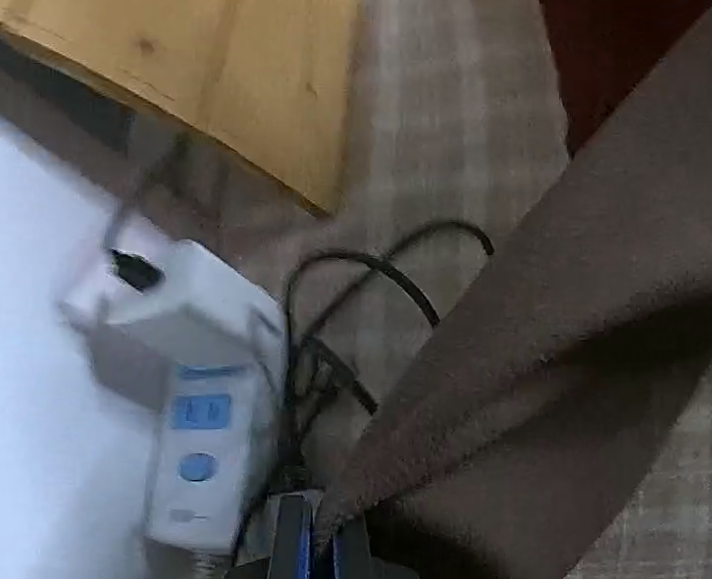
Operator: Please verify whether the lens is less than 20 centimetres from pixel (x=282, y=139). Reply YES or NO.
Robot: NO
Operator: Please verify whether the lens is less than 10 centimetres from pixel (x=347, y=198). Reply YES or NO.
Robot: NO
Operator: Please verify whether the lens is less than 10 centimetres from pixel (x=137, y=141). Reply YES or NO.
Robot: NO
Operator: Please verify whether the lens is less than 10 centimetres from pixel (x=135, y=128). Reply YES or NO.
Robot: NO
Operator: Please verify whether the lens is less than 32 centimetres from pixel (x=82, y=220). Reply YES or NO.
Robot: YES
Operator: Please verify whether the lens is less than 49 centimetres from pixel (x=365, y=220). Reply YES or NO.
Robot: YES
